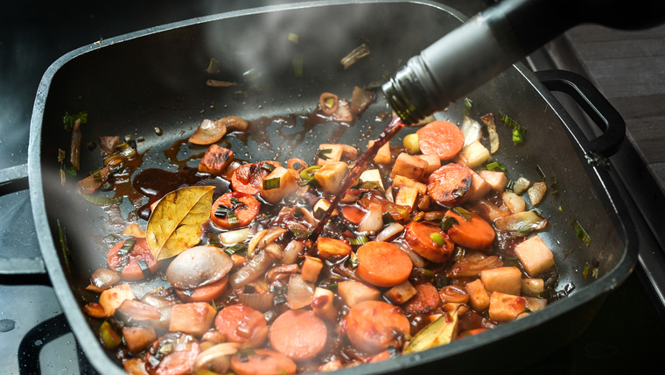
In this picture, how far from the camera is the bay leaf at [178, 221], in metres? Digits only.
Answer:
0.315
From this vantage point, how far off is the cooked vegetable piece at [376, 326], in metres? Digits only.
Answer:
0.264
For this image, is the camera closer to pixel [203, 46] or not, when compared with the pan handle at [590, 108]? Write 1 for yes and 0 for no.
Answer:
0
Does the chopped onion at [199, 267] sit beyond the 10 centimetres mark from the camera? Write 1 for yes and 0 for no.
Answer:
1
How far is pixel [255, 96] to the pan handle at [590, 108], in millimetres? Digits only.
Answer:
220
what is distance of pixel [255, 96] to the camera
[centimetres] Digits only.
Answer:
39.3
